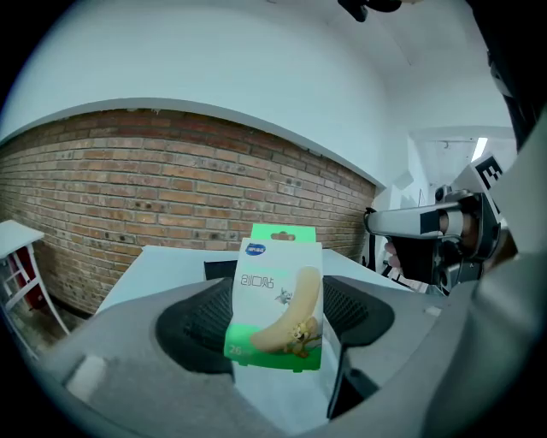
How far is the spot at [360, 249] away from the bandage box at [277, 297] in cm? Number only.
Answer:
153.0
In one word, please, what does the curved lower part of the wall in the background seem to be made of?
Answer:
Brick
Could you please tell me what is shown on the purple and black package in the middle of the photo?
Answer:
The package is green and white.
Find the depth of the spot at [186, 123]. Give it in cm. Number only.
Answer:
45.7
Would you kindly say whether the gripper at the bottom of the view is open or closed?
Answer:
Closed on a package.
